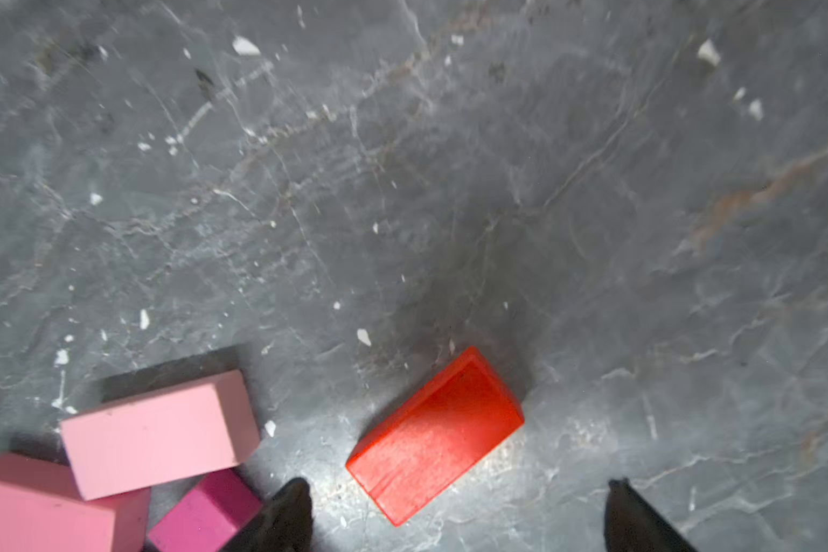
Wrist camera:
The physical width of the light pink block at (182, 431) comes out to 31mm.
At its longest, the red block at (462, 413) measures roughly 59mm.
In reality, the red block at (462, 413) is 29mm wide.
